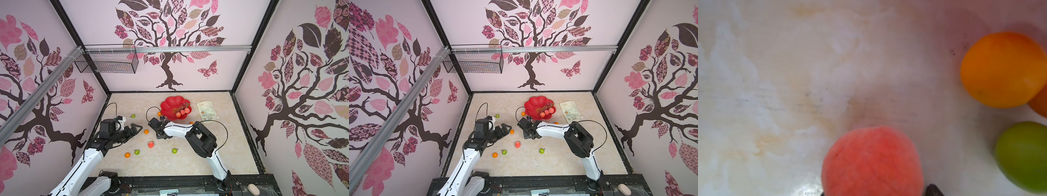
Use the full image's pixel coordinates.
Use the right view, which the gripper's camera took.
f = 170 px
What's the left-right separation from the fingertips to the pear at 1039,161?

From here, 6.7 centimeters to the right.

